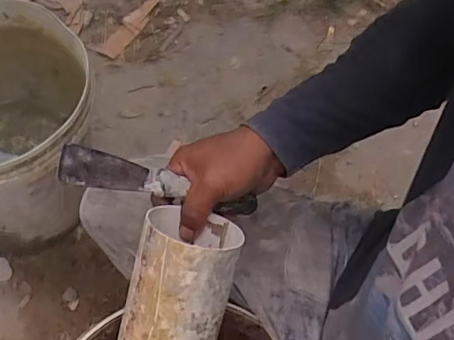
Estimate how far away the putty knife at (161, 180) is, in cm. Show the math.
Edges: (60, 160), (256, 210)
True size across the view ≈ 19.1 cm
Apparent size = √((256 - 60)² + (210 - 160)²) = 202 px
Focal length ≈ 510 px
Distance from the camera = focal length · true size / apparent size = 510 · 19.1 / 202 = 48.2 cm
